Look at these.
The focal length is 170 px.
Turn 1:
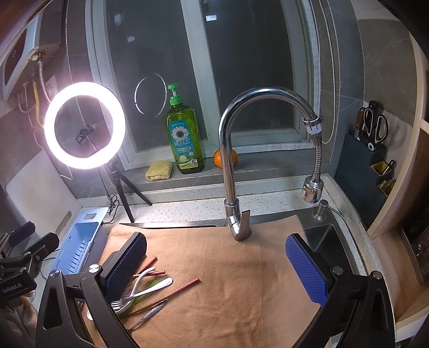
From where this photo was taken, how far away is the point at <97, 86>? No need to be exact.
26 cm
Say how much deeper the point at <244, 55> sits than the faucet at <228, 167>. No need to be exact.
9 cm
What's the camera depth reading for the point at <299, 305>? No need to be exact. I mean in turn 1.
21 cm
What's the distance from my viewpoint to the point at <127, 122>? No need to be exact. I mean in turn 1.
54 cm
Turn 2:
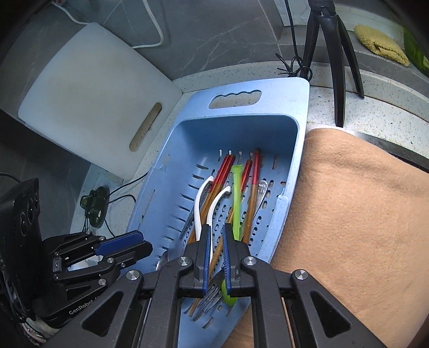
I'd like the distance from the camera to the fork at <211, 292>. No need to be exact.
17 cm
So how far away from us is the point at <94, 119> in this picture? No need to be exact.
26 cm
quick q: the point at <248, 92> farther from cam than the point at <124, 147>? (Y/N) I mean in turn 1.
N
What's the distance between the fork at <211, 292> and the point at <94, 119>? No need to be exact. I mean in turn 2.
38 cm
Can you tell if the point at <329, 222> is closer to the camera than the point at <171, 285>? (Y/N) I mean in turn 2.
N
